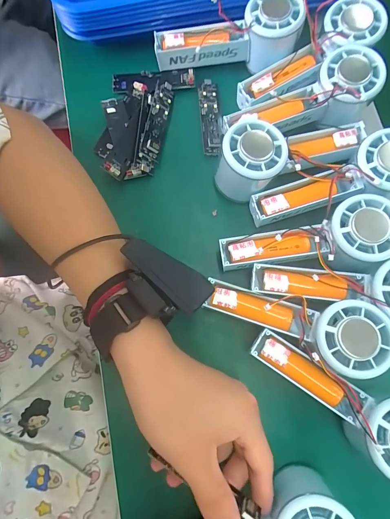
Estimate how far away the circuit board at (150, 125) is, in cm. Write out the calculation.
Edge pixels: (163, 81), (140, 177)
Real size ~ 10.1 cm
Apparent size = sqrt((163 - 140)**2 + (177 - 81)**2) = 99 px
Focal length ~ 310 px
Depth = focal length * real size / apparent size = 310 * 10.1 / 99 = 31.6 cm
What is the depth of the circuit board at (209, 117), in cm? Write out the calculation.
Edge pixels: (207, 78), (215, 156)
Real size ~ 8.4 cm
Apparent size = sqrt((215 - 207)**2 + (156 - 78)**2) = 78 px
Depth = focal length * real size / apparent size = 310 * 8.4 / 78 = 33.4 cm
